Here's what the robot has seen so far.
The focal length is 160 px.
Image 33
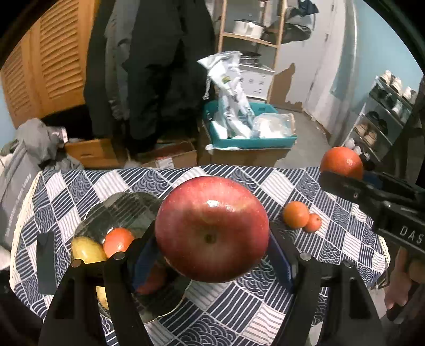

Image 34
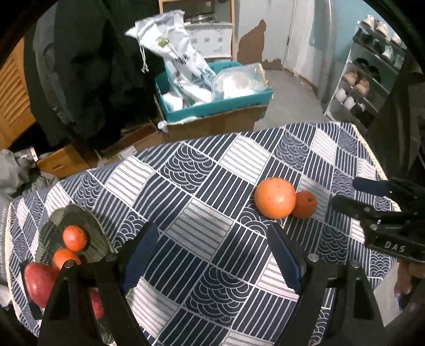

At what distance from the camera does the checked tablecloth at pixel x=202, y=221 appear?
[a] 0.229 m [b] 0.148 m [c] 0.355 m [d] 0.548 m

[a]

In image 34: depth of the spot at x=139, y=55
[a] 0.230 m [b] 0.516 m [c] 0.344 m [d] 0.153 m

[c]

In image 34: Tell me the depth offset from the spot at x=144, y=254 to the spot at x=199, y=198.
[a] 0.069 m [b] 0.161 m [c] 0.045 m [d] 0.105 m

[b]

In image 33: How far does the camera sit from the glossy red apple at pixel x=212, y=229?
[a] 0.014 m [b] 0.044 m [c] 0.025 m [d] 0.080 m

[d]

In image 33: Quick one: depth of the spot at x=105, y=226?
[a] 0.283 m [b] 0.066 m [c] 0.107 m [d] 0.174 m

[a]

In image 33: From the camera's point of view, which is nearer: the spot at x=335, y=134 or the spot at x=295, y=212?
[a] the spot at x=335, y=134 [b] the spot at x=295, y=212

[b]

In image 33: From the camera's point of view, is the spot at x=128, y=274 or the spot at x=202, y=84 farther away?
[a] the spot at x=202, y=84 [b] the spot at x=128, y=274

[a]

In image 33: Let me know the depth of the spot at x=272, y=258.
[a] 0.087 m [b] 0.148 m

[a]

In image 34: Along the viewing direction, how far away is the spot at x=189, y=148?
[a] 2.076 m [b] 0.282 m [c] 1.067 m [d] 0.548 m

[b]

